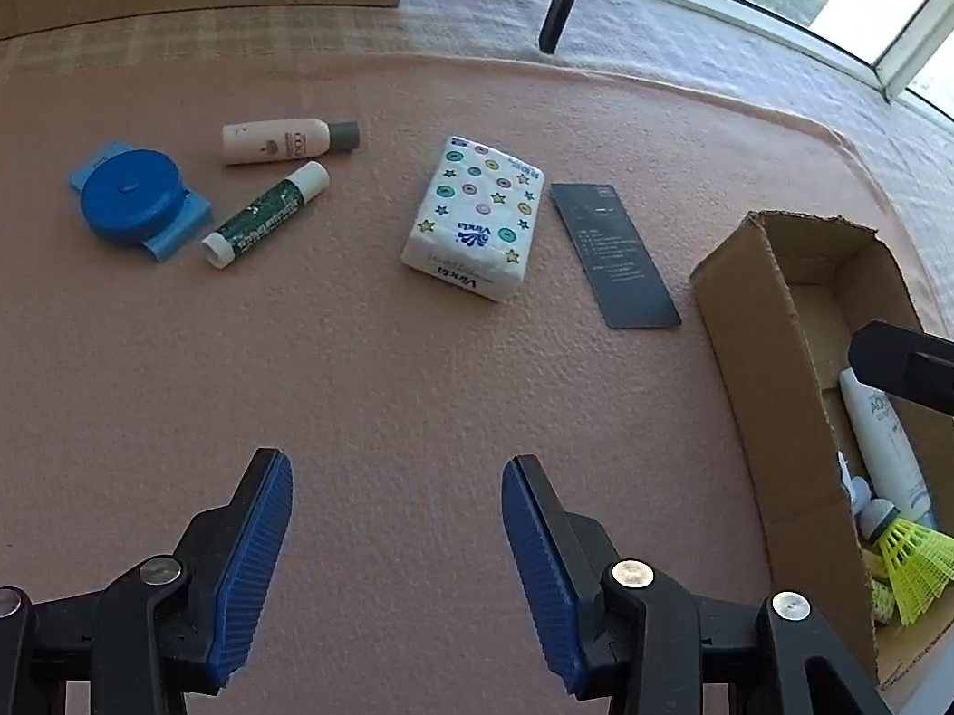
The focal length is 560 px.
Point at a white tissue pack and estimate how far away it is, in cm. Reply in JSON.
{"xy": [475, 216], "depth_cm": 25.1}
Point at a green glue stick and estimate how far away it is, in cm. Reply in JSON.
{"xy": [264, 214], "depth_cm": 24.8}
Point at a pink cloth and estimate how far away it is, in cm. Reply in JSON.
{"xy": [31, 424], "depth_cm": 19.4}
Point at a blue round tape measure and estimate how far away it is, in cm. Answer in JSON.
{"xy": [131, 204], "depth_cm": 22.9}
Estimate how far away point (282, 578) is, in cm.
19.1
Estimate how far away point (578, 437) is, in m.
0.242
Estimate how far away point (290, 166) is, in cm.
28.1
